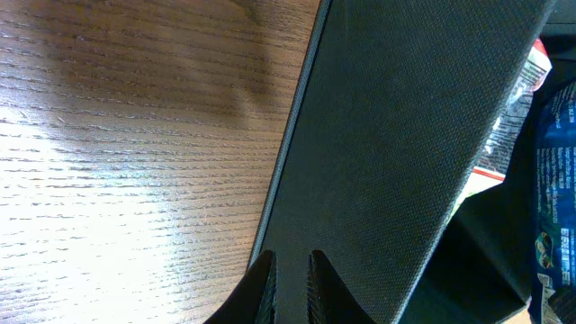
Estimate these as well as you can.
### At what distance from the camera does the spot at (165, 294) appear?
Somewhere near 5.6 inches.

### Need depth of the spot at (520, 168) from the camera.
Close to 7.9 inches.

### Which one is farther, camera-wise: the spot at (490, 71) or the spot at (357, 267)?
The spot at (357, 267) is deeper.

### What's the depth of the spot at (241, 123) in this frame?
The camera is 5.0 inches from the spot at (241, 123).

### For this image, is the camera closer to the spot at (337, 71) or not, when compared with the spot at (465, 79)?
No

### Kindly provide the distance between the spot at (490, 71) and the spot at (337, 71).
Close to 2.1 inches.

